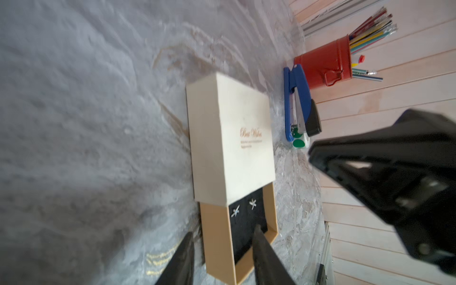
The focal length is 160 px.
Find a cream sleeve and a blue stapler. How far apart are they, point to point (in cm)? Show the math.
Cream sleeve: at (231, 138), depth: about 12.5 cm
Blue stapler: at (296, 103), depth: about 33.3 cm
Offset in the image plane: about 16.4 cm
Depth offset = 33.3 - 12.5 = 20.8 cm
Total distance = sqrt(offset in the image plane^2 + depth offset^2) = sqrt(16.4^2 + 20.8^2) = 26.5 cm
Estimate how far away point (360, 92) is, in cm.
55.6
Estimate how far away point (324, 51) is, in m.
0.38
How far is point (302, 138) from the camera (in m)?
0.34
